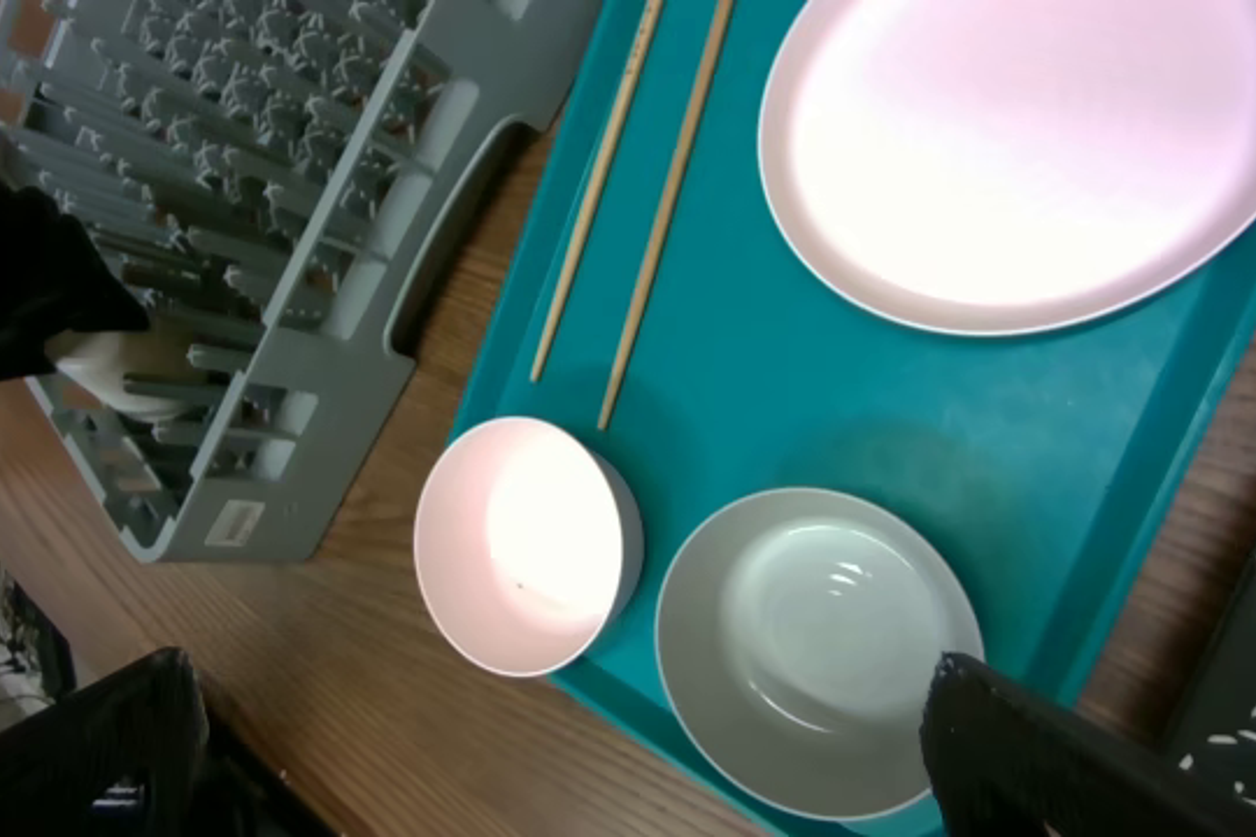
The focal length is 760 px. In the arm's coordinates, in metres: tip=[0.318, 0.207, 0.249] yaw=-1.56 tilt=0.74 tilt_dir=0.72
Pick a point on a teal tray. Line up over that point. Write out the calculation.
Teal tray: at (1017, 440)
Going straight down, the gripper lands at: (873, 562)
Offset right in the picture ≈ 0.054 m
Offset up in the picture ≈ 0.048 m
Picture right, in the arm's axes = (cos(yaw), sin(yaw)) = (cos(-1.56), sin(-1.56)) = (0.011, -1.000)
Picture up, in the arm's axes = (-sin(yaw), cos(yaw)) = (1.000, 0.011)
Move = offset right × picture right + offset up × picture up = 0.054 × (0.011, -1.000) + 0.048 × (1.000, 0.011) = (0.049, -0.053) m
Goal = tip + move = (0.318, 0.207) + (0.049, -0.053) = (0.367, 0.154) m
Length of the move = √(0.049² + (-0.053)²) = 0.072 m
Lined up before the move (within 0.02 m)? 0.072 ≥ 0.02, so no
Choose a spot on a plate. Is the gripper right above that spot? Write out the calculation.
Plate: at (1026, 152)
Going straight down, the gripper lands at: (873, 562)
Offset right in the picture ≈ 0.063 m
Offset up in the picture ≈ 0.163 m
Picture right, in the arm's axes = (cos(yaw), sin(yaw)) = (cos(-1.56), sin(-1.56)) = (0.011, -1.000)
Picture up, in the arm's axes = (-sin(yaw), cos(yaw)) = (1.000, 0.011)
Move = offset right × picture right + offset up × picture up = 0.063 × (0.011, -1.000) + 0.163 × (1.000, 0.011) = (0.164, -0.061) m
Goal = tip + move = (0.318, 0.207) + (0.164, -0.061) = (0.482, 0.146) m
Length of the move = √(0.164² + (-0.061)²) = 0.175 m
Lined up (within 0.02 m)? 0.175 ≥ 0.02, so no
